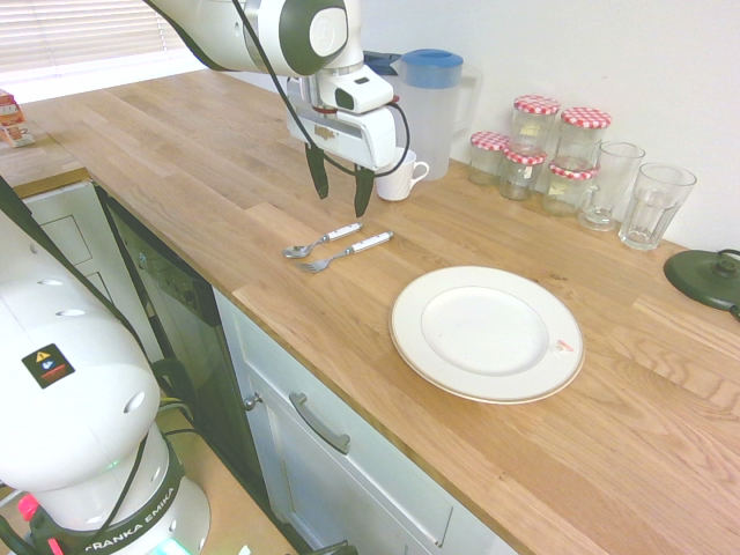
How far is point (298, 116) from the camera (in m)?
0.679
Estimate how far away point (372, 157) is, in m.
0.604
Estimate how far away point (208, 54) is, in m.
0.519
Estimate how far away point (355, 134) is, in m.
0.610
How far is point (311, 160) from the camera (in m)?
0.723
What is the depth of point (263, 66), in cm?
50.6
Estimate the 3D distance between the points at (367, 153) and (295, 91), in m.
0.153
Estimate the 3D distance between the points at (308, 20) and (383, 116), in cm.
15.9
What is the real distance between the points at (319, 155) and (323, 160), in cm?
1.2
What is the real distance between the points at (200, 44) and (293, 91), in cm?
17.2
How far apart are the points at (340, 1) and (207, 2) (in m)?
0.141
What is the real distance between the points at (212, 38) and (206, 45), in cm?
1.4
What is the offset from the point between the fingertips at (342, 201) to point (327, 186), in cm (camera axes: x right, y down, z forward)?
-2.6, -2.8, 1.8
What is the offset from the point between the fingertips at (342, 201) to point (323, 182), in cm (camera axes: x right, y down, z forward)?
-3.2, -3.3, 0.6
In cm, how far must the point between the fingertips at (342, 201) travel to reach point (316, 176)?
5.9
